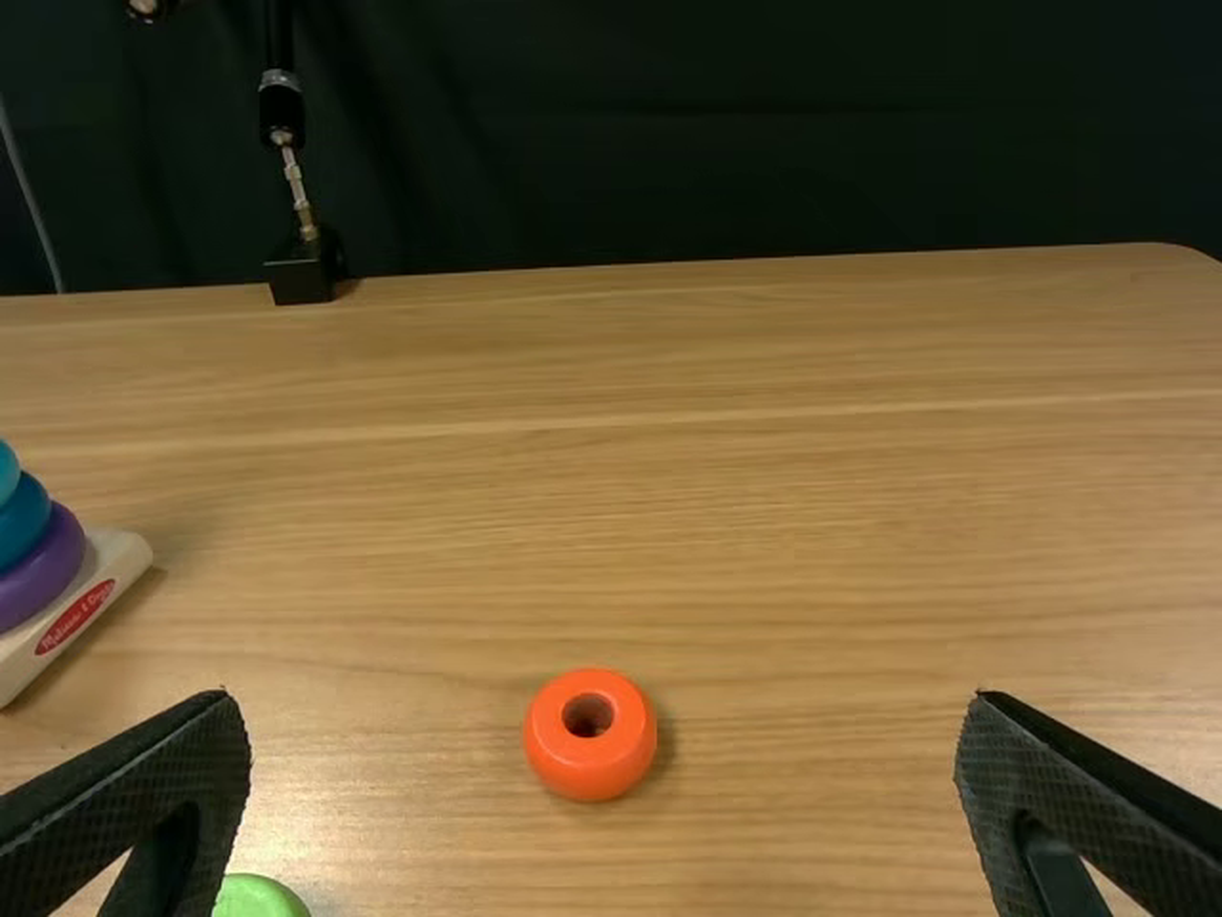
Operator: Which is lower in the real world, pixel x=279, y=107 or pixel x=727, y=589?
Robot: pixel x=727, y=589
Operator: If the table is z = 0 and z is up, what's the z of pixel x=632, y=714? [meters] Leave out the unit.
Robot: 0.021
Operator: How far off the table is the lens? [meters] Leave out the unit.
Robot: 0.230
